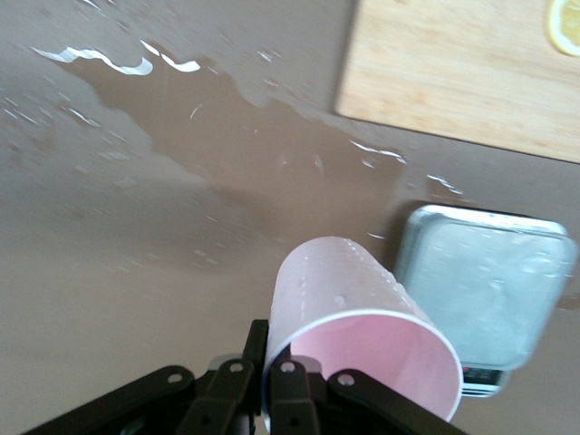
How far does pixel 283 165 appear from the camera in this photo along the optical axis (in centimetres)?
30.5

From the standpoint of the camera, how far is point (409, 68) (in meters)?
0.273

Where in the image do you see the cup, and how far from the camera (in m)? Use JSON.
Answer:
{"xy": [343, 300], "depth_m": 0.126}

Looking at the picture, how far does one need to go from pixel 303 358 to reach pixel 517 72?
281mm

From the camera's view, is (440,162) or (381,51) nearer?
(381,51)

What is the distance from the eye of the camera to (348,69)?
274 mm

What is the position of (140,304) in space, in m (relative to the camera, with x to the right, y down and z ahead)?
(-0.150, 0.082, 0.345)

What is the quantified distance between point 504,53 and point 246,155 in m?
0.219

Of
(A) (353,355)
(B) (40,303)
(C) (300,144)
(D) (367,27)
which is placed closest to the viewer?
(A) (353,355)

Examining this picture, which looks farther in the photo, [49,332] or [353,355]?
[49,332]

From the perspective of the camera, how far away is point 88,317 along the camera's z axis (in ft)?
1.138

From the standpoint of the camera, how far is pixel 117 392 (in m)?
0.102

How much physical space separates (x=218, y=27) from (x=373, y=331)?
243 millimetres

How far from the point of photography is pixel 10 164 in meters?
0.294

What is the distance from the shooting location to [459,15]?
10.29 inches

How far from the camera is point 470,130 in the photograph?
290mm

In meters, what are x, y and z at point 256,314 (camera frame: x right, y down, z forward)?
(-0.036, 0.093, 0.354)

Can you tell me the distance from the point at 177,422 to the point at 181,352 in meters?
0.280
